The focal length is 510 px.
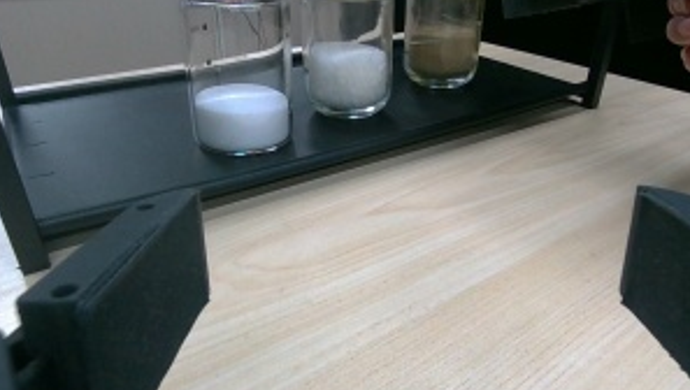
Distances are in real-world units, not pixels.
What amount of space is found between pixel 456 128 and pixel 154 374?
0.918 ft

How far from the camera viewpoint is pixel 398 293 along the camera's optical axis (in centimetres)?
20.0

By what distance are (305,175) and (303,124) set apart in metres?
0.056

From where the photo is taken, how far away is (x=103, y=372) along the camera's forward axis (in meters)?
0.070

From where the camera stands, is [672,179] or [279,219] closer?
[279,219]

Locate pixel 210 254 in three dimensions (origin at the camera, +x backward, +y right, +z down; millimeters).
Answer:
(-226, -59, 26)

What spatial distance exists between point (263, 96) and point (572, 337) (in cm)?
19.1

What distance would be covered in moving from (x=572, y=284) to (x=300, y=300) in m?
0.111

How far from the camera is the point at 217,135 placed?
283mm

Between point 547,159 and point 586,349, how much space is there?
16.1 centimetres

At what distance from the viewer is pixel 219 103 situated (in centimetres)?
27.3

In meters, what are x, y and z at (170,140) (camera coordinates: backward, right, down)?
(-0.307, -0.104, -0.033)

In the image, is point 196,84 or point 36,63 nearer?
point 196,84

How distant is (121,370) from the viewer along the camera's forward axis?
0.075 metres

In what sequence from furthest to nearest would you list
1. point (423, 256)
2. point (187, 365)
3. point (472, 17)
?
point (472, 17) → point (423, 256) → point (187, 365)

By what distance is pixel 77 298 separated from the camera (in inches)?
2.58

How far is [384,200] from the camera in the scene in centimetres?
26.5

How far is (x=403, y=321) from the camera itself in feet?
0.612

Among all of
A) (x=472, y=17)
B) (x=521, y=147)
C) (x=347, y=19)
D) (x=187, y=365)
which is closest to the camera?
(x=187, y=365)

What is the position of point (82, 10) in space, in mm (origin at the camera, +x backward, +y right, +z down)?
(-1448, -744, -526)

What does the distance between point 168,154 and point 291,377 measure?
0.169 metres

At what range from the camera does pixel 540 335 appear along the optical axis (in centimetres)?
17.9

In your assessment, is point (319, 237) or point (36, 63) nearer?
point (319, 237)
